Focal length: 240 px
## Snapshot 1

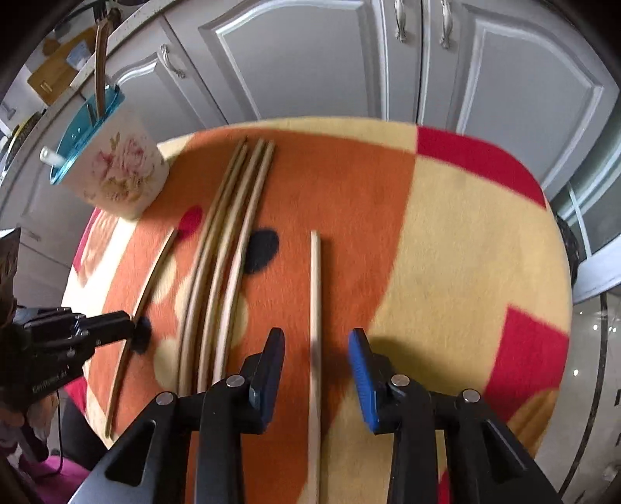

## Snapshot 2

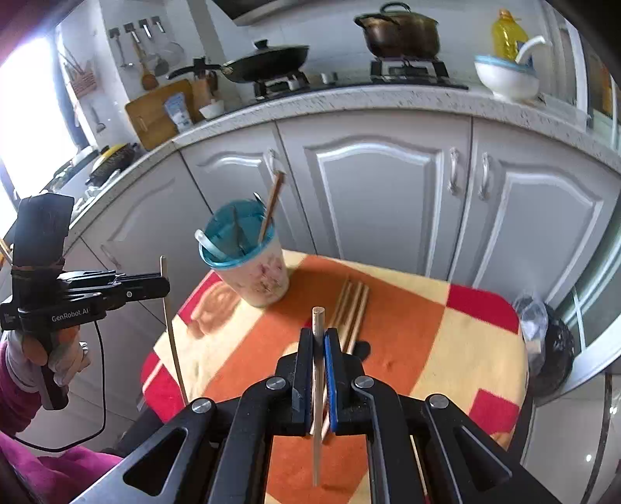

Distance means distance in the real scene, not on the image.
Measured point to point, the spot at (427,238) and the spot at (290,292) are 398 mm apart.
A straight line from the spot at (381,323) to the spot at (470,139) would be 391 mm long.
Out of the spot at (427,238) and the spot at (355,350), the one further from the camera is the spot at (427,238).
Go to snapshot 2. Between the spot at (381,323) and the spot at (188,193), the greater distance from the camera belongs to the spot at (188,193).
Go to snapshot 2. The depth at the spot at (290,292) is 398 mm.
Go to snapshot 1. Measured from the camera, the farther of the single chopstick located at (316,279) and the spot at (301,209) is the spot at (301,209).
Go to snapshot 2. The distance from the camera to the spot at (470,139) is 332 mm.
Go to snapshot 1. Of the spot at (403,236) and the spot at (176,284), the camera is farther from the spot at (176,284).
